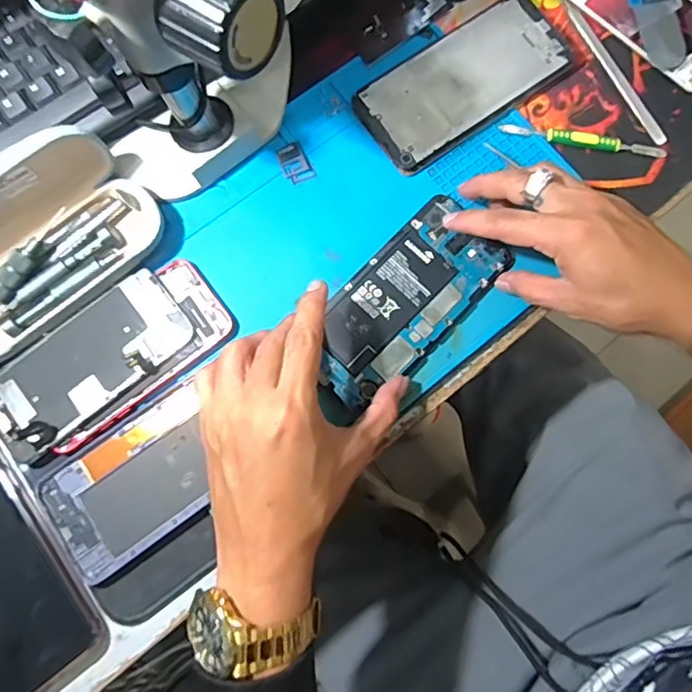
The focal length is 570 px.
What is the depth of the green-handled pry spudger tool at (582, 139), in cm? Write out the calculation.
Opposite edges: (498, 128), (666, 153)
True size across the line of sight ≈ 12.6 cm
Apparent size = sqrt((666 - 498)^2 + (153 - 128)^2) = 170 px
Distance from the camera = focal length * true size / apparent size = 570 * 12.6 / 170 = 42.2 cm
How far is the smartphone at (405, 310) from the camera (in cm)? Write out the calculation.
Opposite edges: (477, 238), (330, 421)
True size across the line of sight ≈ 16.0 cm
Apparent size = sqrt((477 - 330)^2 + (421 - 238)^2) = 235 px
Distance from the camera = focal length * true size / apparent size = 570 * 16.0 / 235 = 38.8 cm
